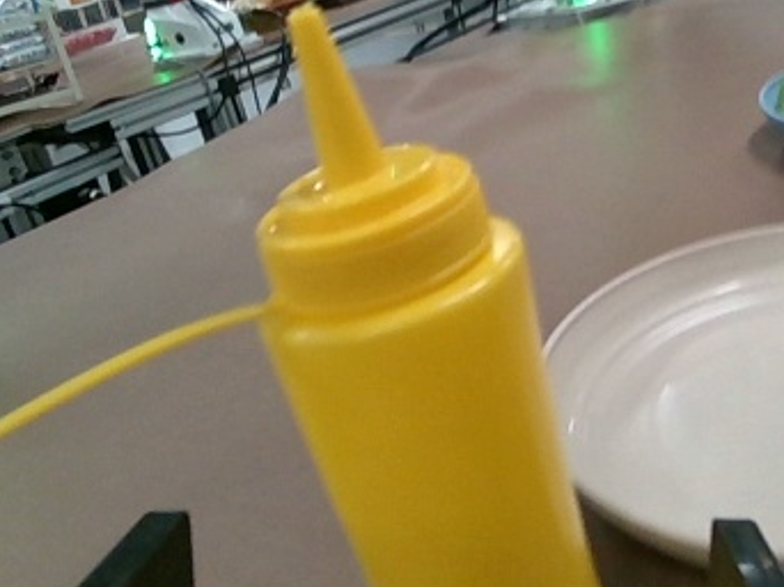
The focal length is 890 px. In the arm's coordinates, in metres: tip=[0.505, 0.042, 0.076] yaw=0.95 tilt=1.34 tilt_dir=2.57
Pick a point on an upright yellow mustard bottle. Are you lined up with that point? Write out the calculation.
Upright yellow mustard bottle: at (432, 455)
Where the gripper would land if lowered vertically: (458, 537)
Error right in the image: about 0.005 m, ignoring height (the point only appears left of the landing spot because of the viewpoint)
Error up in the image: about -0.020 m, ignoring height (the point only appears above the landing spot because of the viewpoint)
Image right, in the arm's axes = (cos(yaw), sin(yaw)) = (cos(0.95), sin(0.95)) = (0.582, 0.813)
Image up, in the arm's axes = (-sin(yaw), cos(yaw)) = (-0.813, 0.582)
Move = error right * image right + error up * image up = 0.005 * (0.582, 0.813) + (-0.020) * (-0.813, 0.582) = (0.019, -0.008) m
Target = tip + move = (0.505, 0.042) + (0.019, -0.008) = (0.524, 0.034) m
Distance to move = sqrt(0.019^2 + (-0.008)^2) = 0.021 m
Lined up (within 0.02 m)? 0.021 >= 0.02, so no
